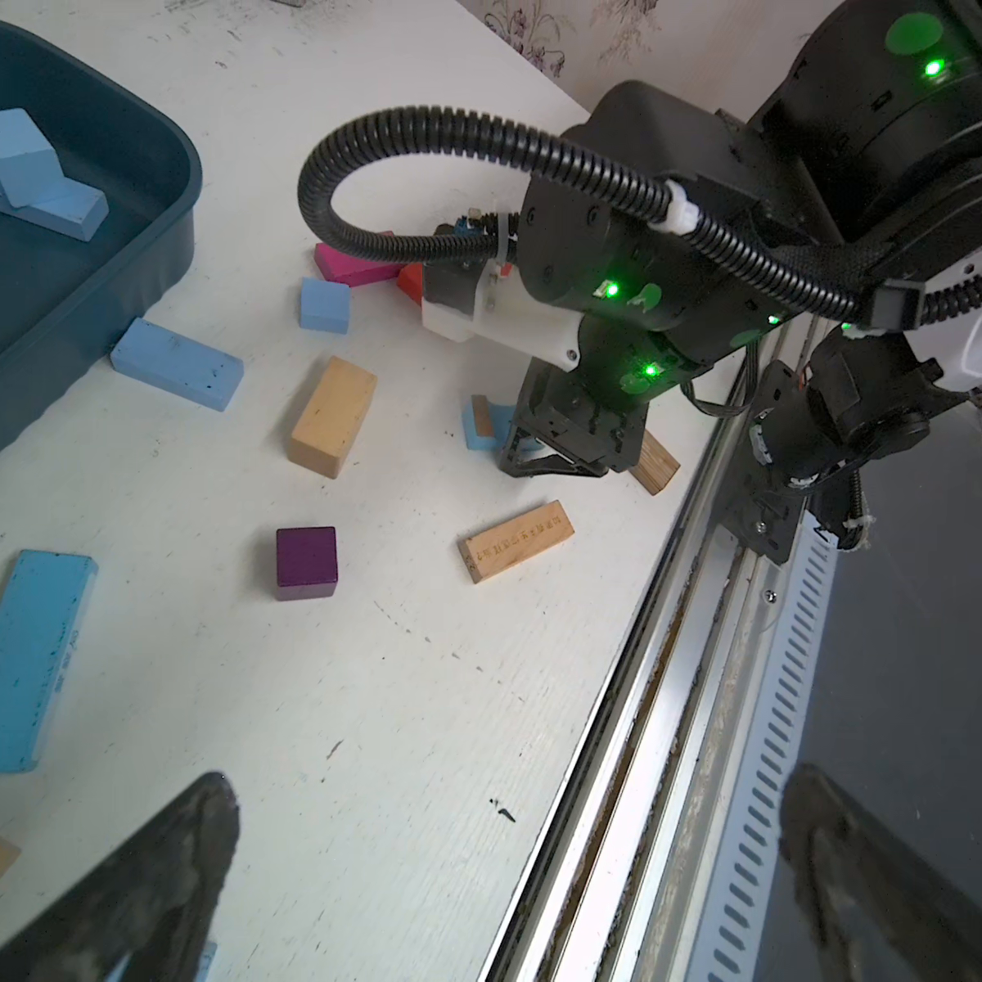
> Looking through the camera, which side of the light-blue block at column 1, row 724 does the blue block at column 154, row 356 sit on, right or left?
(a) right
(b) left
a
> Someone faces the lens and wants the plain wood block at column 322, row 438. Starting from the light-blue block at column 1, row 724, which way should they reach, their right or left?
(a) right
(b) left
b
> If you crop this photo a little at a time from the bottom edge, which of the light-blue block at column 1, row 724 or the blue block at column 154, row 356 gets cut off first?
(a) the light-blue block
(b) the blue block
a
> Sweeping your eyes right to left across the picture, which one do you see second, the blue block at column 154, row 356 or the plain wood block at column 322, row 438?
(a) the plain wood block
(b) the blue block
b
